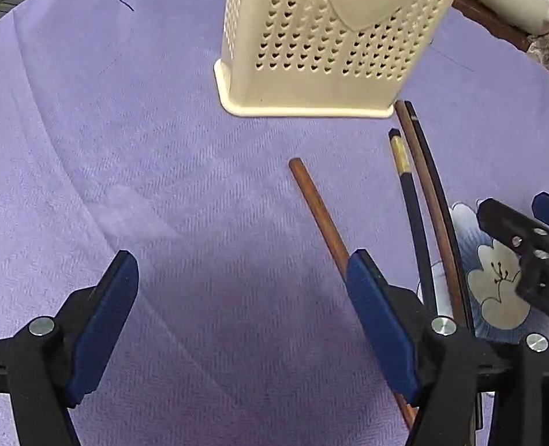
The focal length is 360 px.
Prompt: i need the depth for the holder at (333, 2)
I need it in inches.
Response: 6.2 inches

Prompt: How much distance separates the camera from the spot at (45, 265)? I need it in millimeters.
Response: 140 millimeters

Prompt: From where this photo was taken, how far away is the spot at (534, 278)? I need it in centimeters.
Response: 11.5 centimeters

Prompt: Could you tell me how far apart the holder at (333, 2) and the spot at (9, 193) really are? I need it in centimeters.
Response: 20.2 centimeters

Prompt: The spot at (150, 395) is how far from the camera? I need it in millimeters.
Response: 126 millimeters

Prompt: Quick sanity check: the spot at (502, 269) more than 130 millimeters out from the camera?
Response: yes

